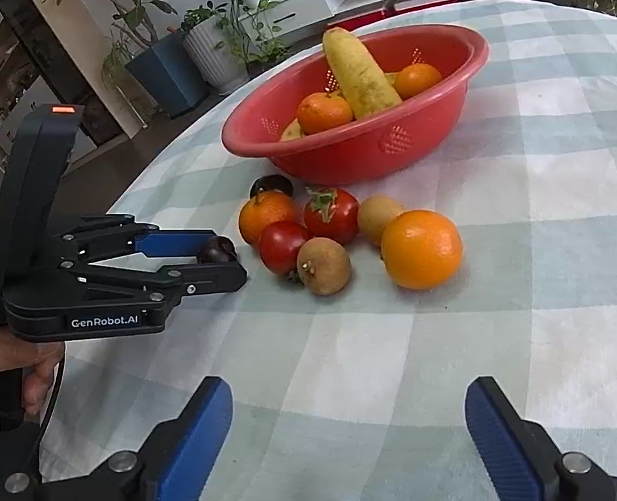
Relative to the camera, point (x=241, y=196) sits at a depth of thirty-two centimetres.
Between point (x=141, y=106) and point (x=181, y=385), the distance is three hundred eleven centimetres.
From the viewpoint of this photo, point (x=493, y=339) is fourteen centimetres away.
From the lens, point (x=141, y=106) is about two hundred seventy-nine centimetres away.
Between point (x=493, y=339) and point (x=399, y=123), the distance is twelve centimetres.
